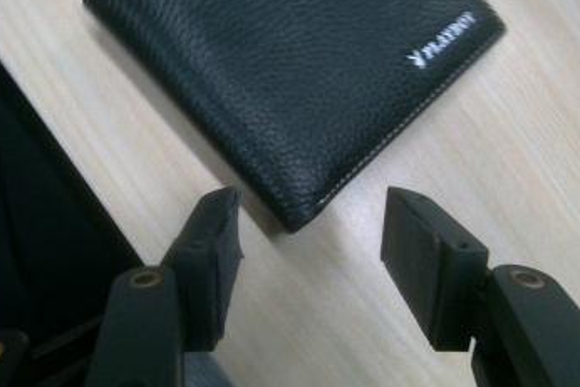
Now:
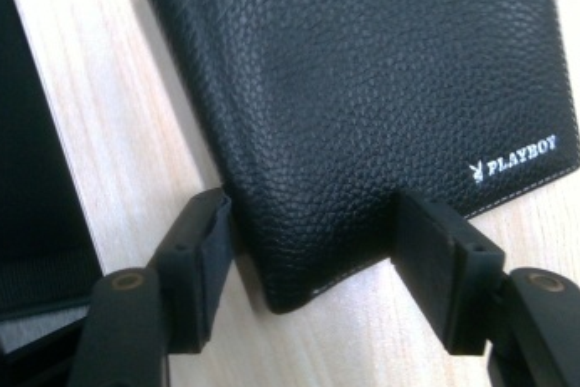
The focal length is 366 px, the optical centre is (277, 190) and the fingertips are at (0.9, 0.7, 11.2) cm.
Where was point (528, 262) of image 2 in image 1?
[504, 130]
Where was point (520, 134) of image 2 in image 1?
[438, 19]
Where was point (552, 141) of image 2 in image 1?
[469, 16]
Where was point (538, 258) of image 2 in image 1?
[513, 126]
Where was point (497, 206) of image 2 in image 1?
[449, 87]
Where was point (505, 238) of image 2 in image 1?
[472, 117]
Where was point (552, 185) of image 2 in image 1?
[489, 54]
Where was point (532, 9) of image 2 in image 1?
out of view
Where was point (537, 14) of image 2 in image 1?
out of view
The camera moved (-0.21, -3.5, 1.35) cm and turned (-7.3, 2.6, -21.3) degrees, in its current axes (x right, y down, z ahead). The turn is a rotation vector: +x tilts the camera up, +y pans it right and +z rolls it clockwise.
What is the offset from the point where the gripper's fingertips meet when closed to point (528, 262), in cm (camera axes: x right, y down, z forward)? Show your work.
In image 1: (504, 130)
Lens distortion: small
With the camera's turn undone = (504, 130) rotated by (7.3, -2.6, 21.3) degrees = (499, 168)
Disparity in y = 168 − 262 = -94 px
Pixels from centre = 168 − 190 = -22 px
Depth = (focal length × move down − pixels from centre × move ahead) / disparity = (366 × (-3.5) − (-22) × 1.35) / (-94) = (-1281 − (-29.7)) / (-94) = -1251.3 / (-94) = 13.3 cm
Right of the camera = (x − centre x) × depth / focal length = (528 − 277) × 13.3 / 366 = 9.1 cm
Down from the camera = (y − centre y) × depth / focal length = (262 − 190) × 13.3 / 366 = 2.6 cm
From the fingertips = (right, down, depth) − fingertips = (9.1, 2.6, 13.3) − (0.9, 0.7, 11.2) = (8.2, 1.9, 2.1) cm
If I closed now, would that point be between the fingertips? no
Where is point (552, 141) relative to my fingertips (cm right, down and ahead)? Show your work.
In image 1: (469, 16)
Lens distortion: small
With the camera's turn undone = (469, 16) rotated by (7.3, -2.6, 21.3) degrees = (519, 46)
Disparity in y = 46 − 141 = -95 px
Pixels from centre = 46 − 190 = -144 px
Depth = (focal length × move down − pixels from centre × move ahead) / disparity = (366 × (-3.5) − (-144) × 1.35) / (-95) = (-1281 − (-194.4)) / (-95) = -1086.6 / (-95) = 11.4 cm
Right of the camera = (x − centre x) × depth / focal length = (552 − 277) × 11.4 / 366 = 8.6 cm
Down from the camera = (y − centre y) × depth / focal length = (141 − 190) × 11.4 / 366 = -1.5 cm
From the fingertips = (right, down, depth) − fingertips = (8.6, -1.5, 11.4) − (0.9, 0.7, 11.2) = (7.7, -2.2, 0.2) cm
If I closed now, would that point be between the fingertips? no
